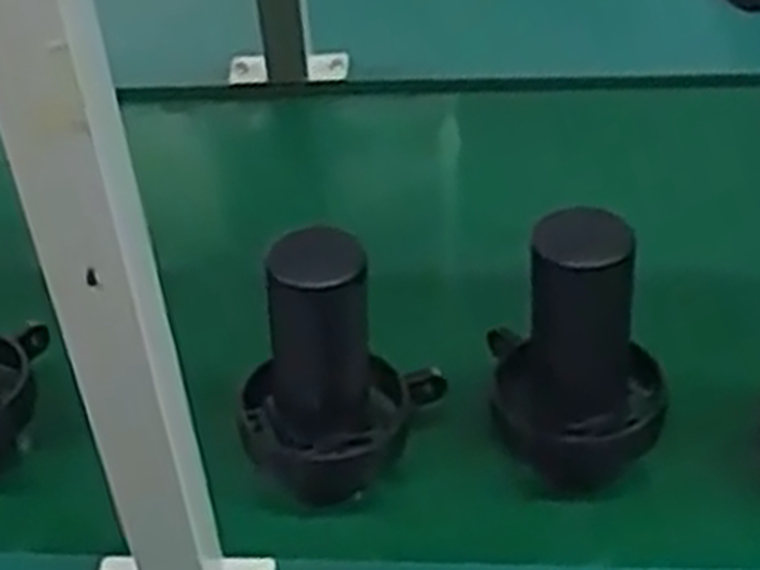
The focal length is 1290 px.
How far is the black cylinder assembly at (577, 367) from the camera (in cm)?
73.0
